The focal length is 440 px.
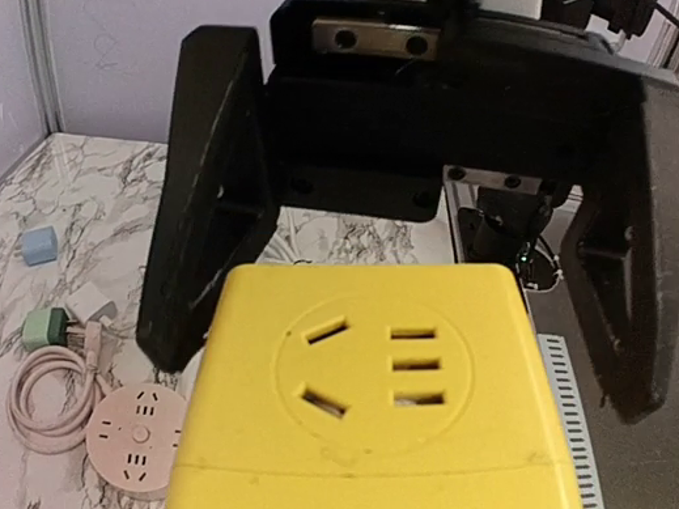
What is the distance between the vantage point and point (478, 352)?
0.224 feet

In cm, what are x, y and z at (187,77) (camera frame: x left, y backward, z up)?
(3.6, -9.4, 4.1)

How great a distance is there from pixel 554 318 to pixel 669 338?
487mm

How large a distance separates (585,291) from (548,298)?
18.64 inches

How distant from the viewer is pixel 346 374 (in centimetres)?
6.6

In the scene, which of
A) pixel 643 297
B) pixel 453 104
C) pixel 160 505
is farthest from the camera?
pixel 160 505

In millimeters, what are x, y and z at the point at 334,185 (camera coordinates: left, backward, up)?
(2, -140, 22)

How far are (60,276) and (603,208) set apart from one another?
53.9cm

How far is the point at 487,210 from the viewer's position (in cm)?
49.6

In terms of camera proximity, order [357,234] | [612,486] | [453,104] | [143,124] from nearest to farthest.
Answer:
[453,104], [612,486], [357,234], [143,124]

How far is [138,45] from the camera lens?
60.7cm

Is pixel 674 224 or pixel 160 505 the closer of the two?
pixel 674 224

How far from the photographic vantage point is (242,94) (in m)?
0.10

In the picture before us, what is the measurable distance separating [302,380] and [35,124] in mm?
849

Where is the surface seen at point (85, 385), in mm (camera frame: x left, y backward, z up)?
(235, -351, -120)

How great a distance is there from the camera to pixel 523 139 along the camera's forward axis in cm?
11.6

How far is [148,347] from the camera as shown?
0.259ft

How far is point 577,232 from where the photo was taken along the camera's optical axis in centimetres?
11.8

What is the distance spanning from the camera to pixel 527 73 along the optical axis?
0.319ft

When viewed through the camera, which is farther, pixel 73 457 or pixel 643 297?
pixel 73 457

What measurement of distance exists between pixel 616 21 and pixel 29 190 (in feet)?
2.60

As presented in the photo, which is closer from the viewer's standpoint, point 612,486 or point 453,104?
point 453,104

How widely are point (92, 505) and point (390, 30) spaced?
0.40m
